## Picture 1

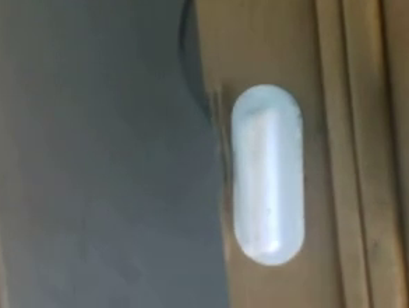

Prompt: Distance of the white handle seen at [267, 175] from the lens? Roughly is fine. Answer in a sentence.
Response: The white handle seen at [267, 175] sits about 16 centimetres away.

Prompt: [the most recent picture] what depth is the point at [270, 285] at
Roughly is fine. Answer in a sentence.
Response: It's roughly 17 centimetres from the lens.

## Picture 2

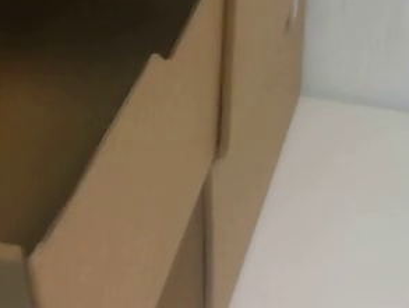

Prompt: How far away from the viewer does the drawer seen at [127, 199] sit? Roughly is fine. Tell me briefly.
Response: Approximately 31 centimetres.

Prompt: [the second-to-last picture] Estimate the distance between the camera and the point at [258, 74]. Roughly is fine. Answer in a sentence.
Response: The depth is 16 centimetres.

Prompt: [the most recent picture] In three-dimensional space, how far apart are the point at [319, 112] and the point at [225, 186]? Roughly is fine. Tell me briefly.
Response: About 31 centimetres.

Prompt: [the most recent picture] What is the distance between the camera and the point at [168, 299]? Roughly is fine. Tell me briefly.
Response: Estimated at 52 centimetres.

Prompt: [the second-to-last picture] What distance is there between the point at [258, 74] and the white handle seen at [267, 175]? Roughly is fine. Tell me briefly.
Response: Roughly 2 centimetres in a straight line.

